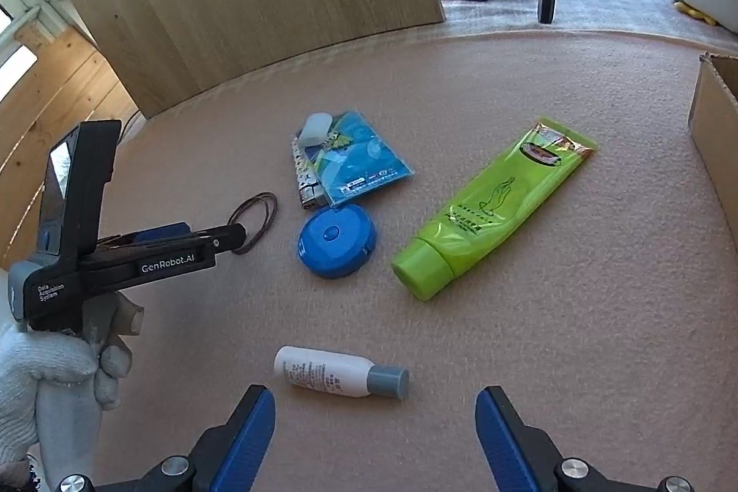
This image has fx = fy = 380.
Between the small white bottle and the green tube, which is wider in real life? green tube
left or right: which way does the small white bottle go to reach the green tube? right
with the green tube as reference, is the small white bottle up or down in the image down
